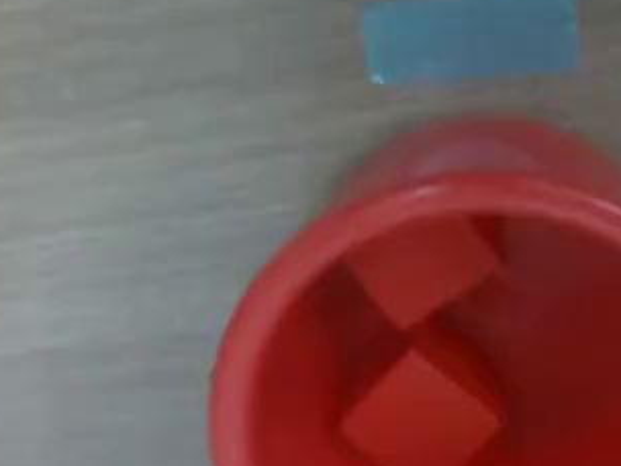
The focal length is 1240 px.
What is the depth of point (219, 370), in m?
0.218
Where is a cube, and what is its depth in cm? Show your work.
Location: (434, 407)
Edges: (384, 375), (475, 457)
Size in pixels = √((475 − 384)² + (457 − 375)²) = 122 px
Actual size ≈ 2.6 cm
Distance = focal length × actual size / size in pixels = 1240 × 2.6 / 122 = 26.4 cm
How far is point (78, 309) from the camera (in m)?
0.293
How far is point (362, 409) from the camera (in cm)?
26.5
